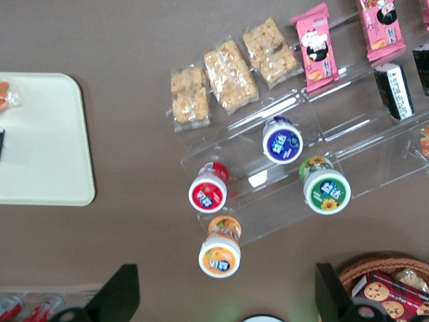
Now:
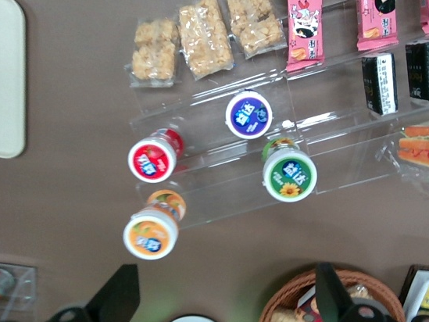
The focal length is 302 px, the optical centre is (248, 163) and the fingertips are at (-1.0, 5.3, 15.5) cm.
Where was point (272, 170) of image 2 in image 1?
[311, 191]
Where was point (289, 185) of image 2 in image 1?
[328, 200]
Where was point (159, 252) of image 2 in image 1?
[228, 270]
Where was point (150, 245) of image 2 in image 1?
[221, 266]
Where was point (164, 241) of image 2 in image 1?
[231, 261]
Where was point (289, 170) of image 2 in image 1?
[326, 188]
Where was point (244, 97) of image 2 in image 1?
[276, 130]
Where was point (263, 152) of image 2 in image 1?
[300, 172]
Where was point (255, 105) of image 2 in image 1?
[287, 135]
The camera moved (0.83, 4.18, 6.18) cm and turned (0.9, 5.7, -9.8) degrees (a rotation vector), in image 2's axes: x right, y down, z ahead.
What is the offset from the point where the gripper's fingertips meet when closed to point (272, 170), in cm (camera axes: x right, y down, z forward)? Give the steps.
In image 1: (311, 191)
Lens distortion: small
Without the rotation = (311, 191) rotated by (-0.9, -5.7, 9.8) degrees = (274, 203)
Shift in y = 203 − 170 = 33 px
Pixels from centre = 203 − 163 = 40 px
Depth = (focal length × move down − pixels from centre × move ahead) ÷ shift = (302 × 4.18 − 40 × 6.18) ÷ 33 = (1262.36 − 247.2) ÷ 33 = 1015.16 ÷ 33 = 30.8 cm
Right of the camera = (x − centre x) × depth ÷ focal length = (272 − 248) × 30.8 ÷ 302 = 2.4 cm
Down from the camera = (y − centre y) × depth ÷ focal length = (170 − 163) × 30.8 ÷ 302 = 0.7 cm
From the fingertips = (right, down, depth) − fingertips = (2.4, 0.7, 30.8) − (-1.0, 5.3, 15.5) = (3.4, -4.6, 15.3) cm
Between the fingers? no
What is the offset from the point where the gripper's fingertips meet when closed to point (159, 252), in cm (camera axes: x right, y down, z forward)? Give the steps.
In image 1: (228, 270)
Lens distortion: small
Without the rotation = (228, 270) rotated by (-0.9, -5.7, 9.8) degrees = (179, 269)
Shift in x = 179 − 159 = 20 px
Pixels from centre = 179 − 248 = -69 px
Depth = (focal length × move right − pixels from centre × move ahead) ÷ shift = (302 × 0.83 − (-69) × 6.18) ÷ 20 = (250.66 − (-426.42)) ÷ 20 = 677.08 ÷ 20 = 33.9 cm
Right of the camera ≈ -10.1 cm
Down from the camera ≈ 10.1 cm
From the fingertips = (right, down, depth) − fingertips = (-10.1, 10.1, 33.9) − (-1.0, 5.3, 15.5) = (-9.1, 4.8, 18.4) cm
Between the fingers? no
